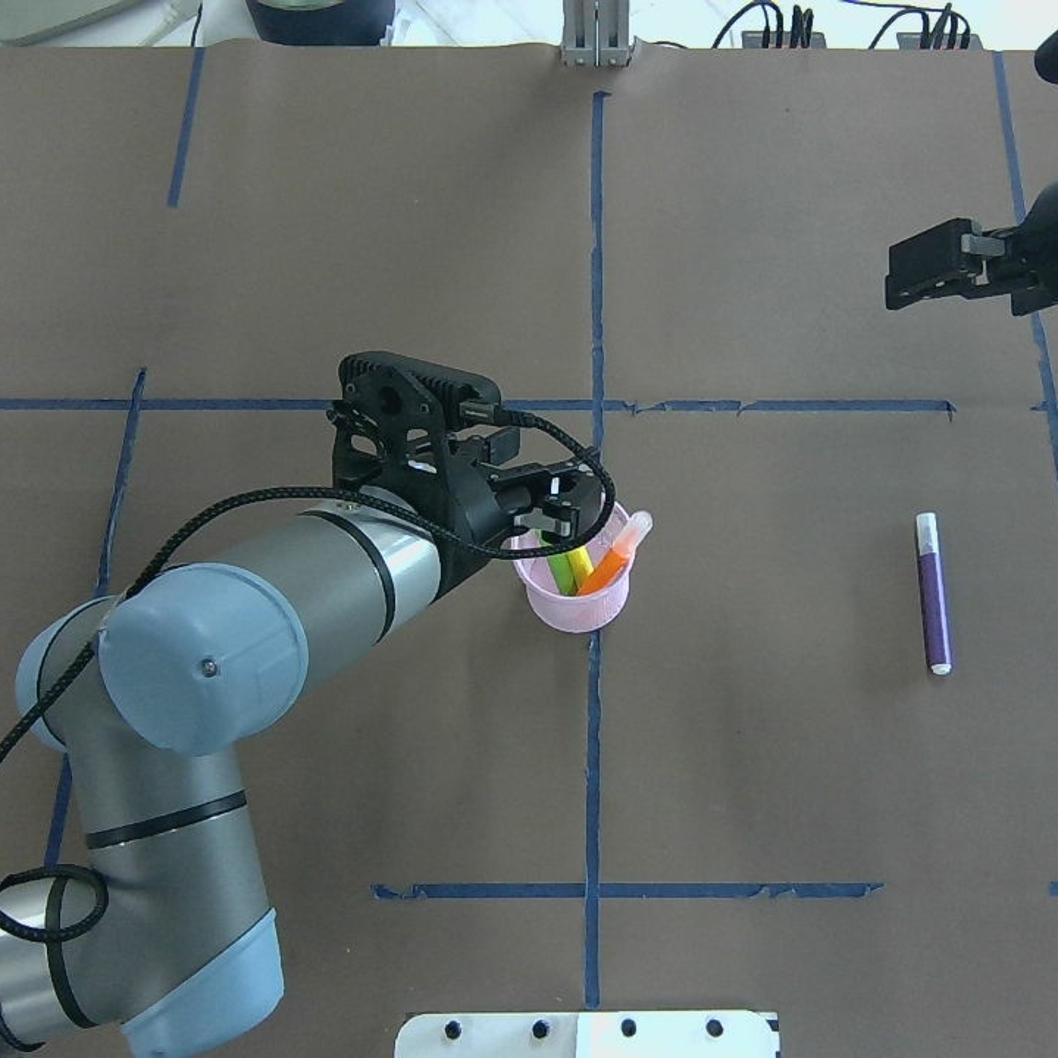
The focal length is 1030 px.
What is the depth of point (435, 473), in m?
0.523
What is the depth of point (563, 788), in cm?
78.4
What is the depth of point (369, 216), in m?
0.972
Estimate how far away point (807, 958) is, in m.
0.740
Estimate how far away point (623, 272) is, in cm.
94.6
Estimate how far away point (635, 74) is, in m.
1.026
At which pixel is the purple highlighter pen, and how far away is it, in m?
(936, 606), 0.828 m
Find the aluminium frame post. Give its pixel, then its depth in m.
(595, 33), 0.993 m
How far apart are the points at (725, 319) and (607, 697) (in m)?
0.362
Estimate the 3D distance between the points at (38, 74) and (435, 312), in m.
0.496
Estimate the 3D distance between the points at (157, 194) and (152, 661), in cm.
71.4
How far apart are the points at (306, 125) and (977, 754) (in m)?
0.837
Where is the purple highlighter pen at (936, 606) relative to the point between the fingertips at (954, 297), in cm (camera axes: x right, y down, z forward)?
4.3, 20.9, 17.5
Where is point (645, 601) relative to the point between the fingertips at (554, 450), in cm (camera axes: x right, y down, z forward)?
6.5, 11.2, 13.5
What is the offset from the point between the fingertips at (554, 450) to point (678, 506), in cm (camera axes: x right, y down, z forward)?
9.3, 3.4, 16.7
